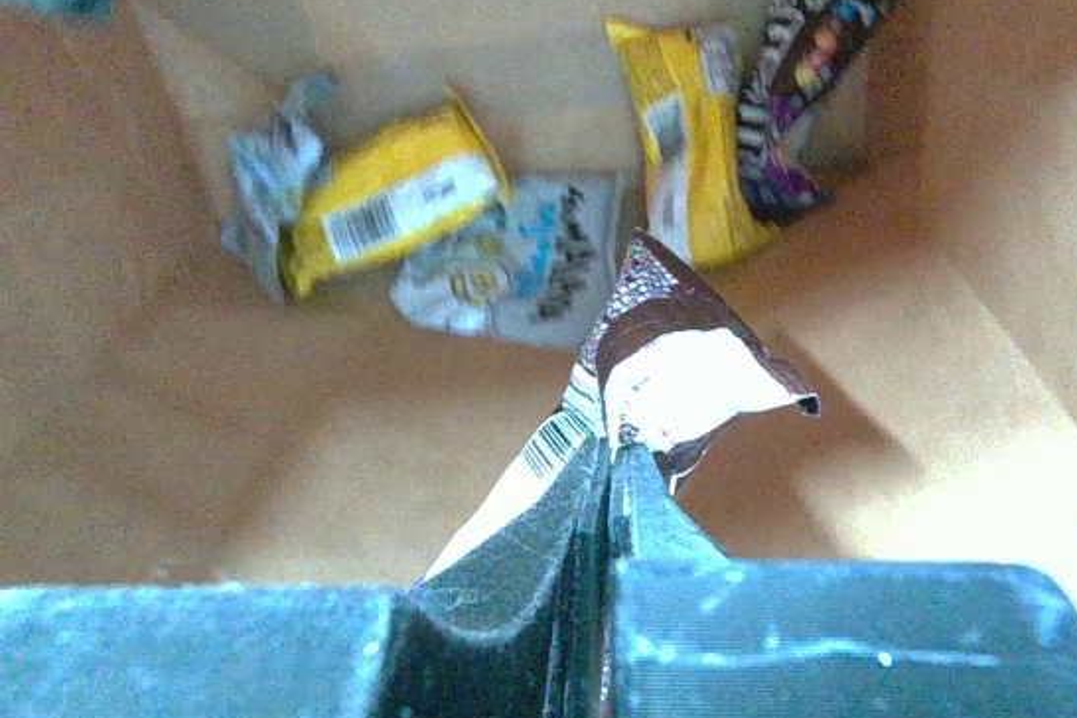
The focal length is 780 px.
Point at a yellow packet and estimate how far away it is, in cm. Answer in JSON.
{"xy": [395, 202], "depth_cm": 33.9}
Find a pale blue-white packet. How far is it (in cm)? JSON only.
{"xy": [513, 271], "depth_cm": 34.8}
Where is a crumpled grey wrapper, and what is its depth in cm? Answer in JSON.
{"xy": [267, 172], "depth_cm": 31.6}
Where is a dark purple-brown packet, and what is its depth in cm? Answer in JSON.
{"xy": [801, 83], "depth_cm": 31.4}
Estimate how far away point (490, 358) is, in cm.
33.0
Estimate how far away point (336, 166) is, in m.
0.34
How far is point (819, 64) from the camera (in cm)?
31.0
